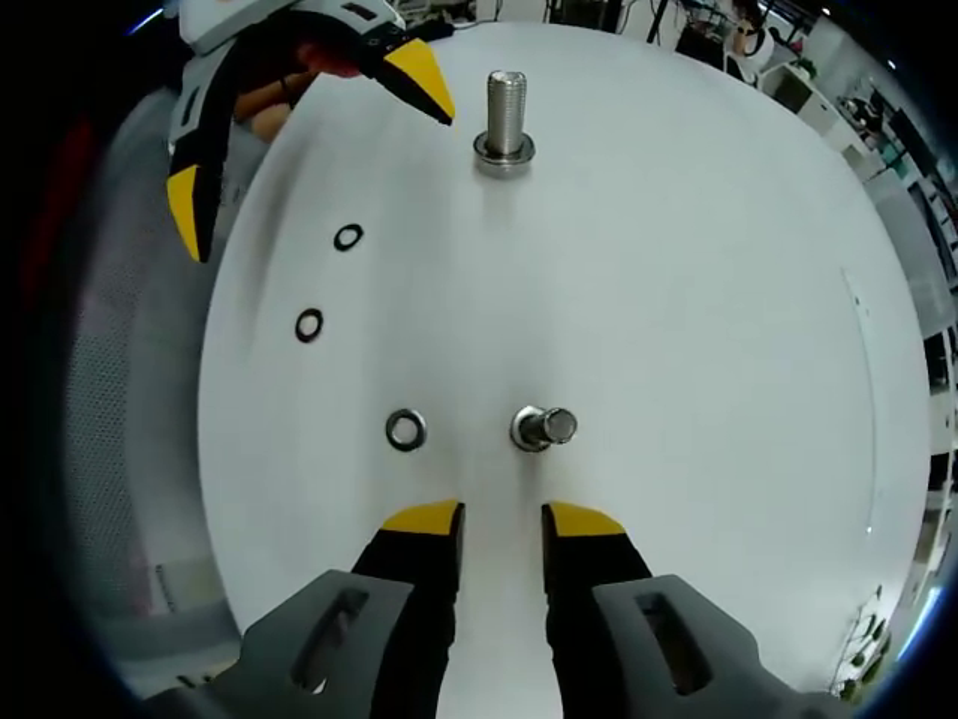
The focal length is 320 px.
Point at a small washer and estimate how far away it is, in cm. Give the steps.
Pixel: (404, 426)
Edge pixels: (405, 409), (405, 451)
Size in the image = 451 - 409 = 42 px
True size ≈ 1.9 cm
Depth = focal length * true size / size in the image = 320 * 1.9 / 42 = 14.5 cm
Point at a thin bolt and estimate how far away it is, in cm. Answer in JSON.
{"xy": [500, 108], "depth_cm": 12.1}
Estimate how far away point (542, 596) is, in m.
0.119
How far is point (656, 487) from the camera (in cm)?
12.9
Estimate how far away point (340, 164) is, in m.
0.175
